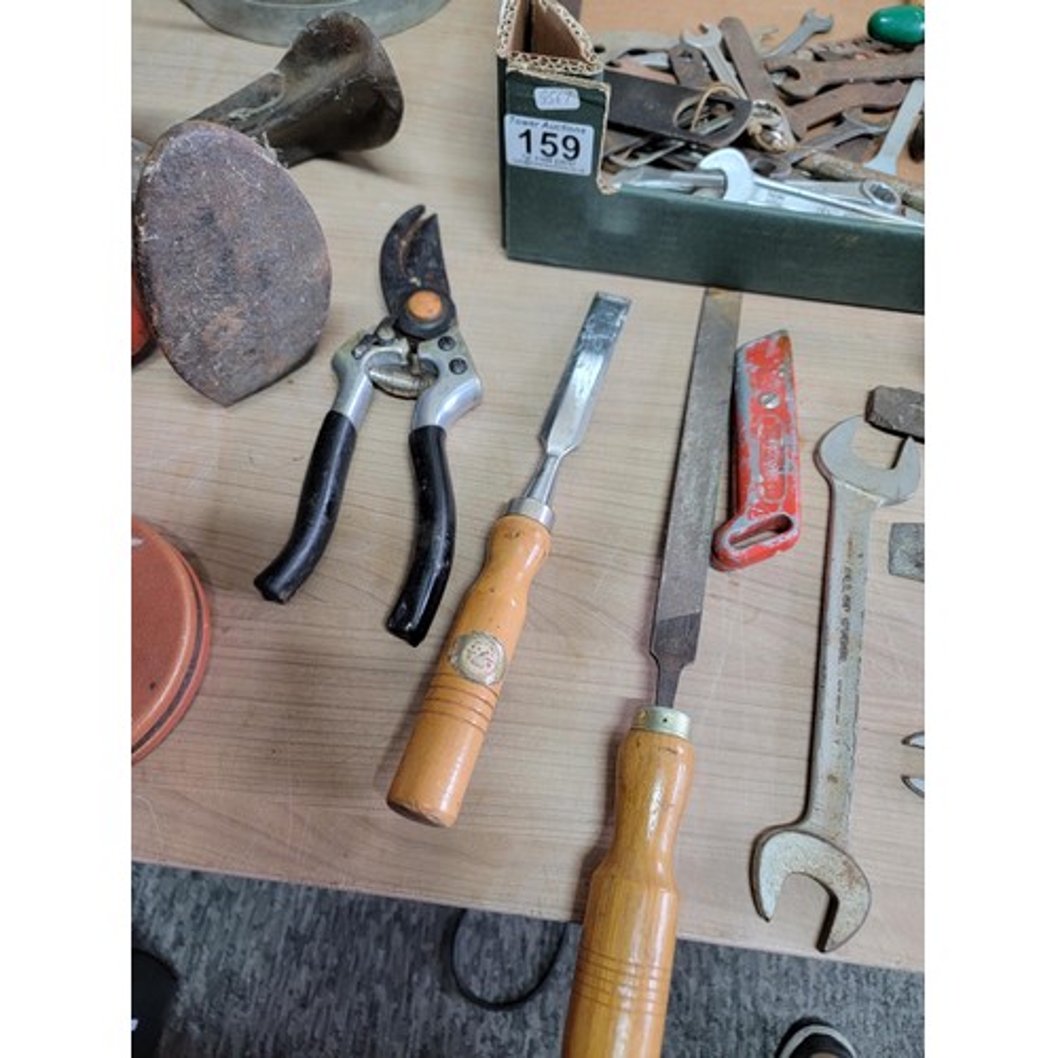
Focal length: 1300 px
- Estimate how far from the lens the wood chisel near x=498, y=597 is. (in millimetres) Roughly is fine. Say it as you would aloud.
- six hundred eighteen millimetres
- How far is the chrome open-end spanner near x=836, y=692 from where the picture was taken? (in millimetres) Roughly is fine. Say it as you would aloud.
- six hundred twenty-five millimetres
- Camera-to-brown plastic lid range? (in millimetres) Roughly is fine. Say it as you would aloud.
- six hundred three millimetres
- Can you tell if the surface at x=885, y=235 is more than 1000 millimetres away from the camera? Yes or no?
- no
